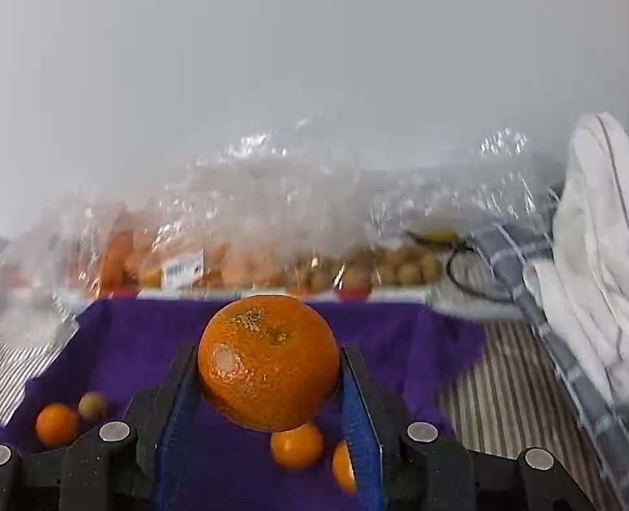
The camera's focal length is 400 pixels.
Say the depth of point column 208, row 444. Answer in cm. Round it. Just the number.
27
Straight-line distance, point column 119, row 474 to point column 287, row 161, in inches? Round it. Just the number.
14
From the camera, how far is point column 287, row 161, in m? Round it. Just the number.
0.40
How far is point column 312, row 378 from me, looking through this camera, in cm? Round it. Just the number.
10
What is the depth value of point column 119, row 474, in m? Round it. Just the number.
0.06
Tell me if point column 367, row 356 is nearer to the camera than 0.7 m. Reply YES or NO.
YES
